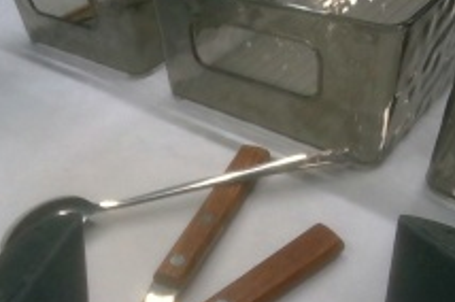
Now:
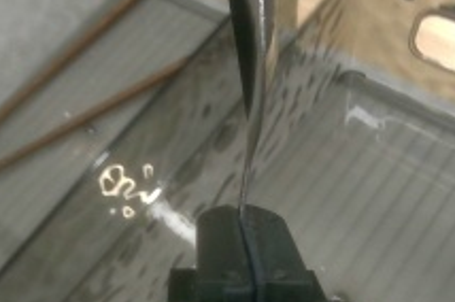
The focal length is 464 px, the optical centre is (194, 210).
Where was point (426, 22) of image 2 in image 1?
out of view
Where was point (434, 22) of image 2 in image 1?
out of view
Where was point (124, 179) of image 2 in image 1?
out of view
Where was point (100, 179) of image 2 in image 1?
out of view
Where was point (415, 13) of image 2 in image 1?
out of view
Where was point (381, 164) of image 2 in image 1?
out of view
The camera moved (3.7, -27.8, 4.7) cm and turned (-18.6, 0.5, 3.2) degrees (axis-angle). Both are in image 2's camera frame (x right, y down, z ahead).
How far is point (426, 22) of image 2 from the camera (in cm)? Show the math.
In image 1: out of view, so can't triangulate
Depth ~ 23.1 cm
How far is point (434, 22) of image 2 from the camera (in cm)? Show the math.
In image 1: out of view, so can't triangulate
Depth ~ 22.8 cm
